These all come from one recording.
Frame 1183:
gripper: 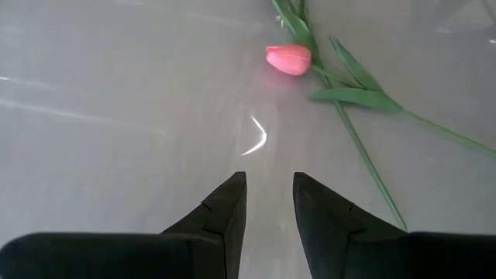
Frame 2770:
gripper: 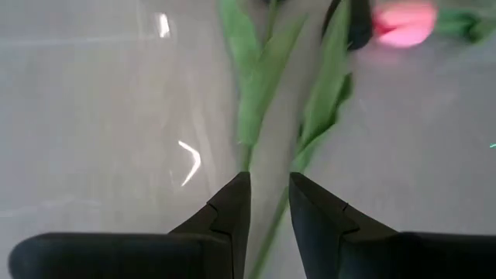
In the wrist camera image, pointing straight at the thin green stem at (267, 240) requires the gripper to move down.
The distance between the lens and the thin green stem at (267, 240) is 13 cm.
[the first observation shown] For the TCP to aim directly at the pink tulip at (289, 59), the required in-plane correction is 3 cm right and 5 cm up.
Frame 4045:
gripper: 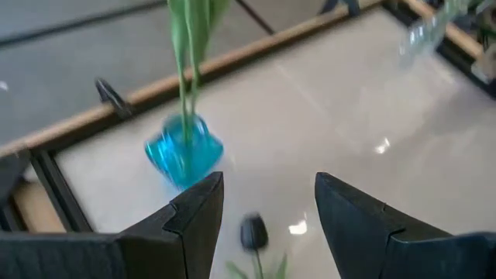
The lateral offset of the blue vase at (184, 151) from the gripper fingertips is 8 cm left.
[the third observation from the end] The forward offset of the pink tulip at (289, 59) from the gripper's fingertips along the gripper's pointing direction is 17 cm.
